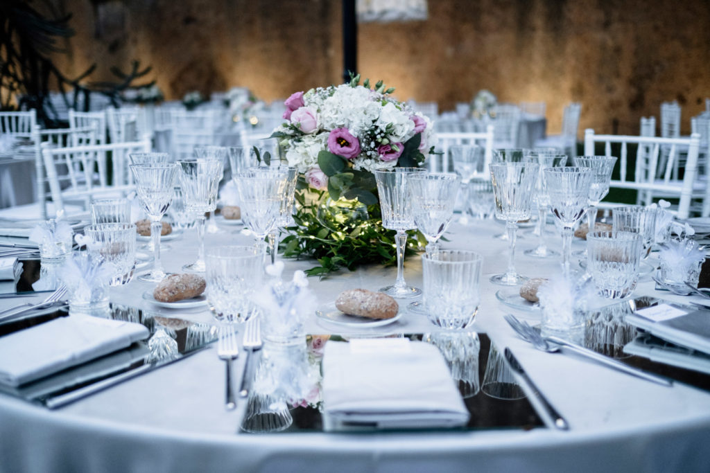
**Question:** Actual length of the crystal wine glass seen at (396, 219), please. Answer in m.
**Answer:** It's 0.20 metres long.

**Question:** Length of the small white plate seen at (353, 319)? Answer in m.
**Answer:** About 0.11 metres.

**Question:** what length is the bread roll seen at (366, 303)
Answer in m.
**Answer:** Best guess, 0.09 metres.

